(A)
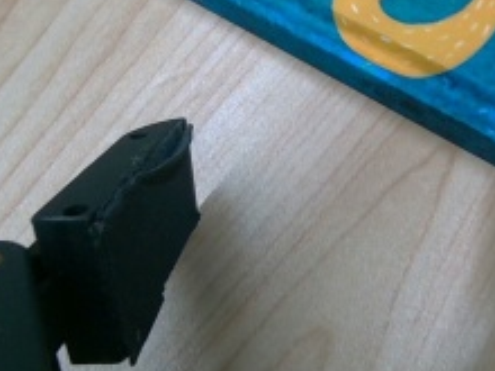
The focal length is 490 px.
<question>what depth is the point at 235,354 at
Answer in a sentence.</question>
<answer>The z-distance from the camera to the point at 235,354 is 0.09 meters.</answer>
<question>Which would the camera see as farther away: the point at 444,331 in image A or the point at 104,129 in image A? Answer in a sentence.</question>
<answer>Between the point at 444,331 in image A and the point at 104,129 in image A, the object deeper in the scene is the point at 104,129 in image A.</answer>
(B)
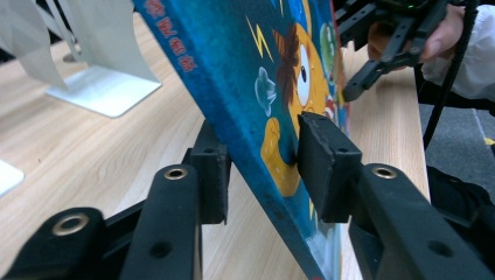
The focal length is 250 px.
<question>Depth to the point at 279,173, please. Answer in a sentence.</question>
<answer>The point at 279,173 has a depth from the camera of 0.09 meters.</answer>
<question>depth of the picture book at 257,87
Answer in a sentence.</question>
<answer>The estimated depth of the picture book at 257,87 from the camera is 0.09 meters.</answer>
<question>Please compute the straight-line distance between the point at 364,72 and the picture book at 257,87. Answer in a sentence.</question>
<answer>distance from the point at 364,72 to the picture book at 257,87 is roughly 0.18 meters</answer>
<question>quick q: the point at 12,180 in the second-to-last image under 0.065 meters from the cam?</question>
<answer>No.</answer>
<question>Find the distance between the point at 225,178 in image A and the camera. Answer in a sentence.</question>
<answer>As far as I can tell, the point at 225,178 in image A is 0.11 meters from the camera.</answer>
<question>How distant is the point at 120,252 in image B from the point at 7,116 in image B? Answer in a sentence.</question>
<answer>The point at 120,252 in image B lies at a distance from the point at 7,116 in image B of about 0.35 meters.</answer>
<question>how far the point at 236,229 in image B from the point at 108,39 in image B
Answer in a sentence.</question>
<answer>Between the point at 236,229 in image B and the point at 108,39 in image B, the distance is 0.31 meters.</answer>
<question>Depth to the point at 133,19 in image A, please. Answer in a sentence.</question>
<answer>From the lens, the point at 133,19 in image A is about 0.13 meters away.</answer>
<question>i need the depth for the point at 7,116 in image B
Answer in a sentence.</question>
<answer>Along the camera's viewing axis, the point at 7,116 in image B is 0.30 meters out.</answer>
